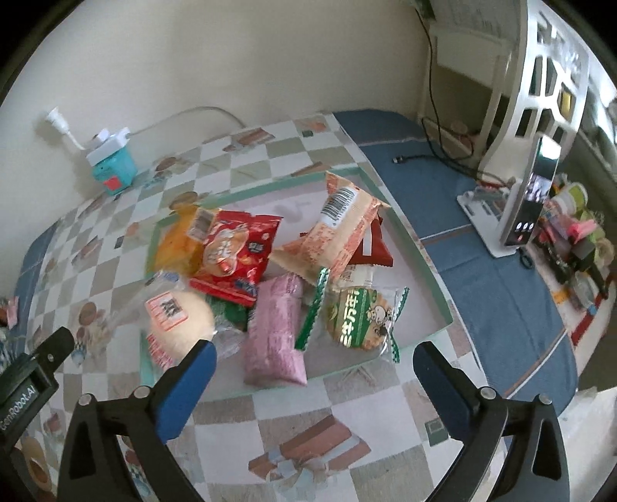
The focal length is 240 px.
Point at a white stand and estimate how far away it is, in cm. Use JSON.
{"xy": [483, 222], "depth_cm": 27.6}
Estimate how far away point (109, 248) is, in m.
0.293
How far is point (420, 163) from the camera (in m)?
0.349
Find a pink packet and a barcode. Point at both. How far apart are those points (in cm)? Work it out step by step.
Pink packet: at (276, 328), depth ≈ 17.6 cm
Barcode: at (339, 203), depth ≈ 18.3 cm
Offset across the image ≈ 10.9 cm
Depth offset = 18.3 - 17.6 = 0.7 cm
Straight-line distance = √(offset across the image² + depth offset²) = √(10.9² + 0.7²) = 10.9 cm
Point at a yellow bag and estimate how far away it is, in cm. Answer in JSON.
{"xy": [176, 243], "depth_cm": 22.3}
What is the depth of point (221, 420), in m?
0.176
